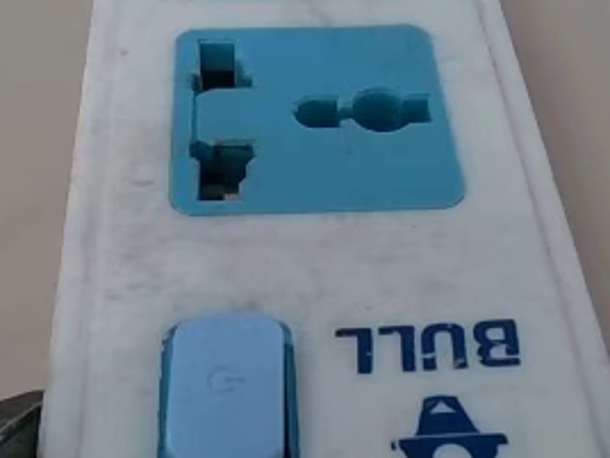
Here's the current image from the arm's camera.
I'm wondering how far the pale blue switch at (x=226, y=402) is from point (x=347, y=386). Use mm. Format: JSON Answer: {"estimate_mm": 12}
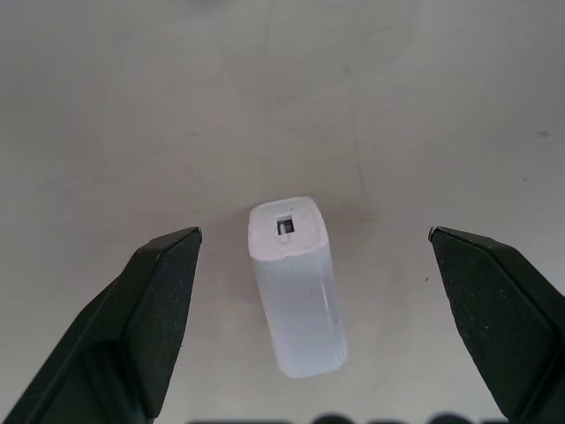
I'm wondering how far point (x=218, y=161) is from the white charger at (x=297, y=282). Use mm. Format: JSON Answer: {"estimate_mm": 45}
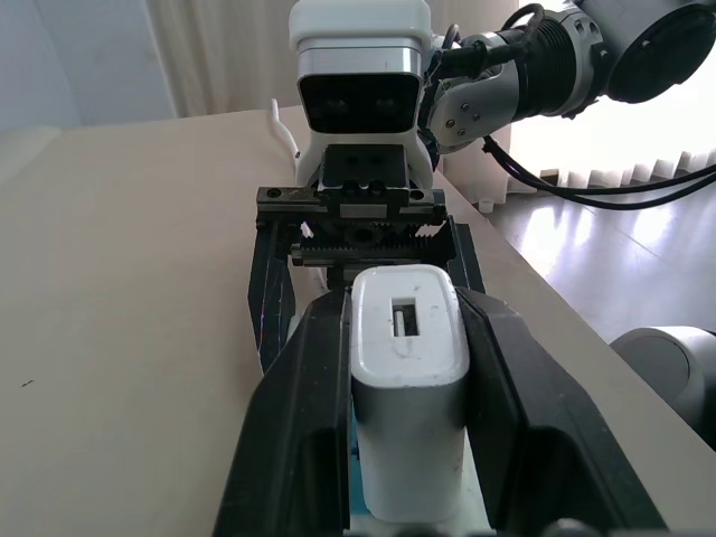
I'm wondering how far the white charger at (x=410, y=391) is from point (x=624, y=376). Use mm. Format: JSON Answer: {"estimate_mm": 144}
